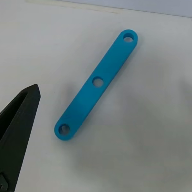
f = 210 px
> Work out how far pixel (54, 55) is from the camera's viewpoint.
8.1 inches
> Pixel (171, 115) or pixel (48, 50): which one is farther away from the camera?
Pixel (48, 50)
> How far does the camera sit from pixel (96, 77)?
7.4 inches
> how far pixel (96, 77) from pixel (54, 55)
1.9 inches
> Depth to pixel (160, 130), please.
7.0 inches
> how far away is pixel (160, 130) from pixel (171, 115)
0.7 inches
